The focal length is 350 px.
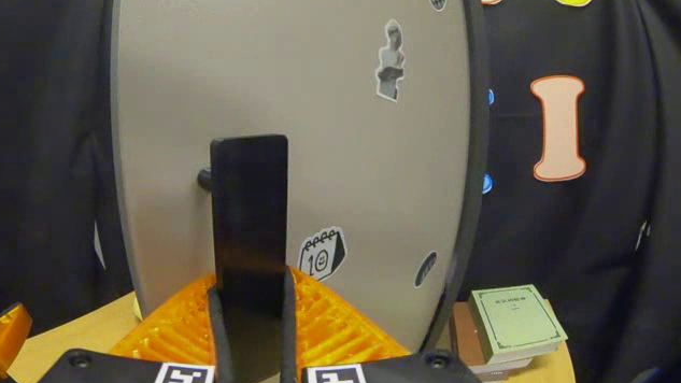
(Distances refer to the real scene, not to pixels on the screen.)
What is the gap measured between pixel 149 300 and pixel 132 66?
0.111 metres

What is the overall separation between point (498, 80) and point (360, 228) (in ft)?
2.265

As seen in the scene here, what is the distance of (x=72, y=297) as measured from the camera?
27.07 inches

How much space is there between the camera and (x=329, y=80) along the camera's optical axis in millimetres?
181

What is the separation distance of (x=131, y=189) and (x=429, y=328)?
0.455 m

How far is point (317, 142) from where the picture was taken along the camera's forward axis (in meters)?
0.183

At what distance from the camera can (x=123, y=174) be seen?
109 millimetres

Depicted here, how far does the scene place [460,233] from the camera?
399 millimetres

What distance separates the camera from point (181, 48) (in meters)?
0.115

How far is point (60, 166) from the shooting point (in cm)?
62.8

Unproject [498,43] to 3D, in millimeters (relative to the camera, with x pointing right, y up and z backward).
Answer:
(406, 370, -705)

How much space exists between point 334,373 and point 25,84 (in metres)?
0.862

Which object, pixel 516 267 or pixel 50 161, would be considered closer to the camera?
pixel 50 161

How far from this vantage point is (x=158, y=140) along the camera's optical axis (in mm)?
117

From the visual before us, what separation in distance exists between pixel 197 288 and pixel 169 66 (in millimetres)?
102

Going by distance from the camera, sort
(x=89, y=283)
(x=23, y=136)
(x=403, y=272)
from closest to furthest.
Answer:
(x=403, y=272) < (x=23, y=136) < (x=89, y=283)

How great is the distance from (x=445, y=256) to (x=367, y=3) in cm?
32.0

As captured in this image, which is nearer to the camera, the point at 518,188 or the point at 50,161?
the point at 50,161

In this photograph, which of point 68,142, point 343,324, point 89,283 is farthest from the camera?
point 89,283

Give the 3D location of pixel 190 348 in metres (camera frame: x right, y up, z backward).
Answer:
(-0.040, -0.056, -0.087)

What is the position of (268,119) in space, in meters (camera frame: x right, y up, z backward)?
(-0.033, 0.038, -0.154)

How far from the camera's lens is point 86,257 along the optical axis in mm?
728
